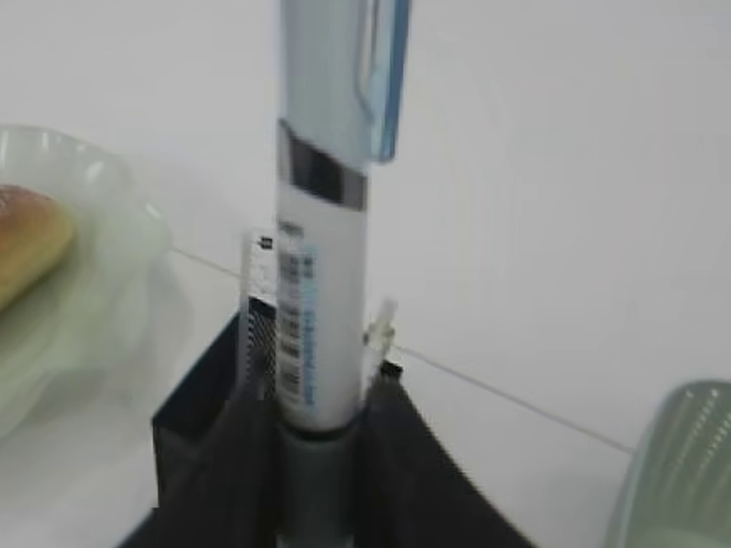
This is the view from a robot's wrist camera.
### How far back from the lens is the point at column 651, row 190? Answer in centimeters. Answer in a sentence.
The picture puts the point at column 651, row 190 at a depth of 60.8 centimetres.

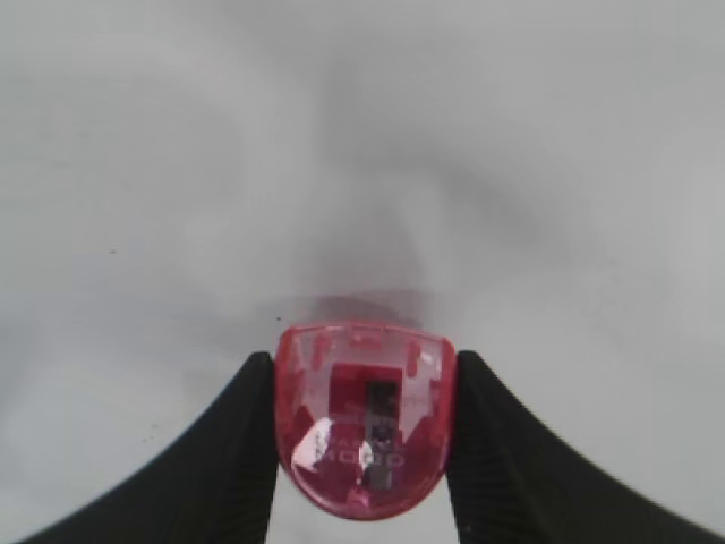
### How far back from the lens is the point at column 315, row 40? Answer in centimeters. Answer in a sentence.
The picture puts the point at column 315, row 40 at a depth of 10.6 centimetres.

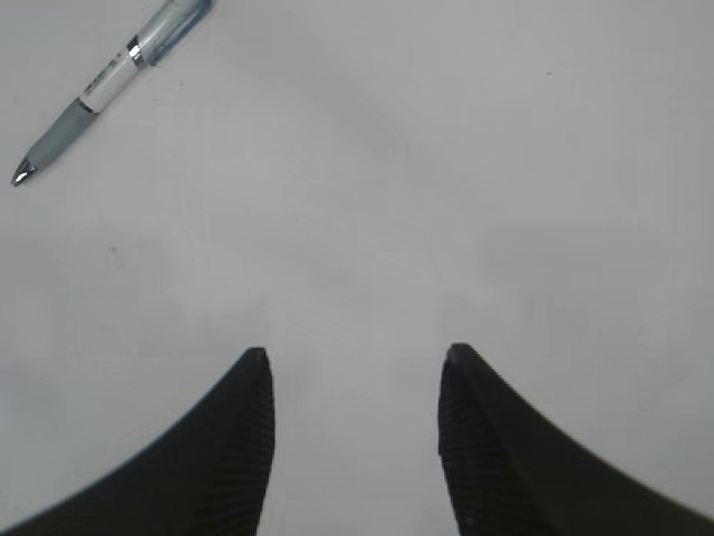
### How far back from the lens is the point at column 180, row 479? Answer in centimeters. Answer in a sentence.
The picture puts the point at column 180, row 479 at a depth of 7.1 centimetres.

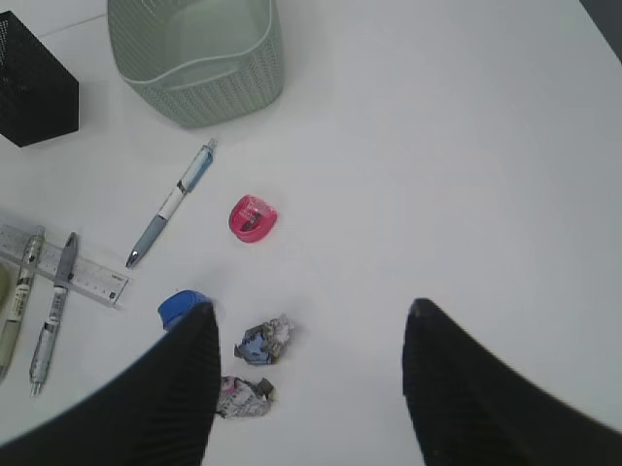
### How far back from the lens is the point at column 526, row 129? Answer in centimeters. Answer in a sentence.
The picture puts the point at column 526, row 129 at a depth of 43.0 centimetres.

